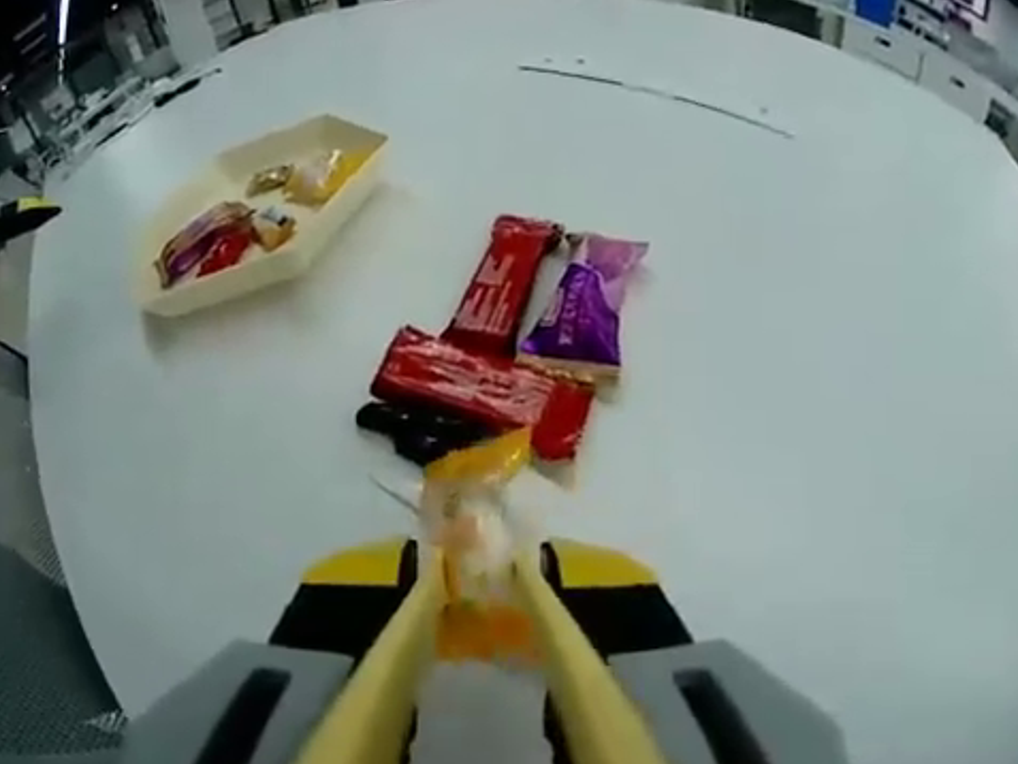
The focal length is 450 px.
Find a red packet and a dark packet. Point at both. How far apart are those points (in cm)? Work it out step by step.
Red packet: pixel (481, 389), depth ≈ 16.7 cm
Dark packet: pixel (417, 434), depth ≈ 16.5 cm
Gap in the image plane ≈ 2.9 cm
Depth gap = 16.7 - 16.5 = 0.2 cm
Total distance = √(gap in the image plane² + depth gap²) = √(2.9² + 0.2²) = 2.9 cm
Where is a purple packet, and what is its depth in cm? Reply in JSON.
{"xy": [581, 304], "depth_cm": 18.4}
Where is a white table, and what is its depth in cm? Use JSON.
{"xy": [833, 363], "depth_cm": 16.2}
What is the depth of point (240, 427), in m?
0.188
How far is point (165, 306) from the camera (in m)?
0.225
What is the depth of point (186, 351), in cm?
22.6
